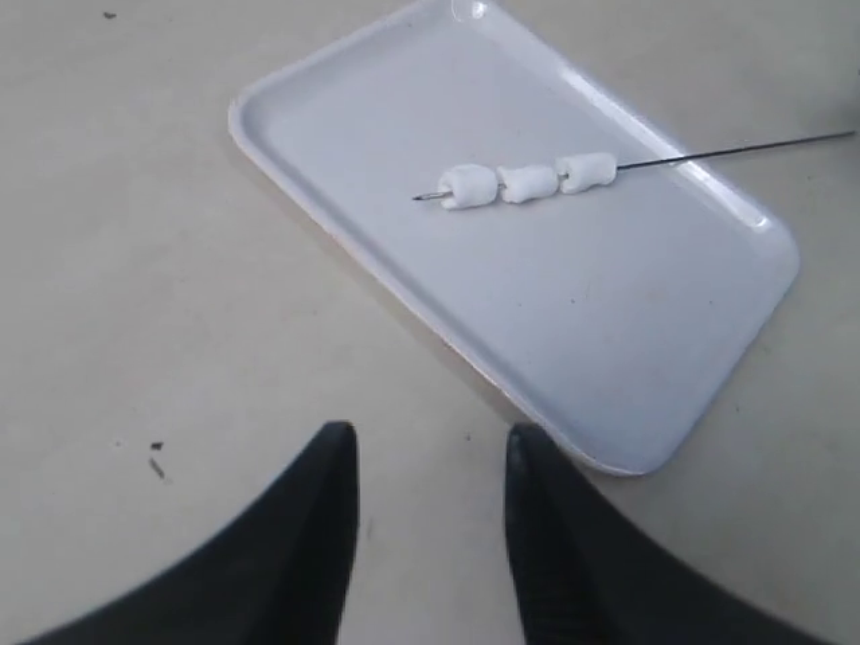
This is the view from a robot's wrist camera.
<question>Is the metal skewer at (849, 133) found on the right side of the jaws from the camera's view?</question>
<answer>yep</answer>
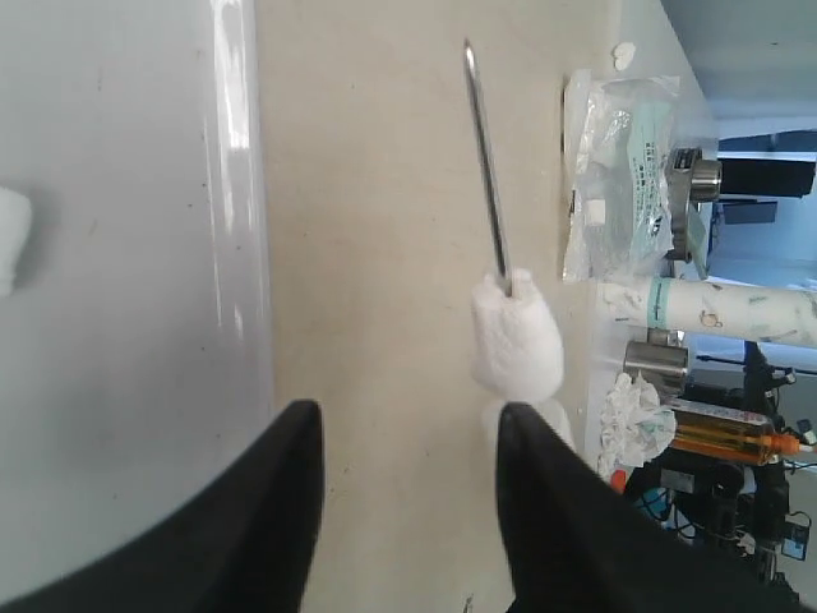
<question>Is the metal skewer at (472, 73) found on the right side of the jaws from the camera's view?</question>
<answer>yep</answer>
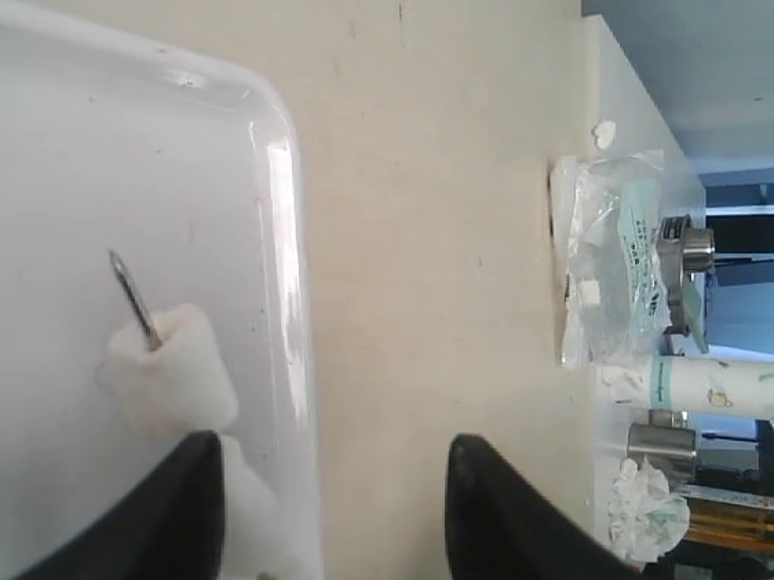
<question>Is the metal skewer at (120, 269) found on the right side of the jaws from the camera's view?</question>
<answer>nope</answer>
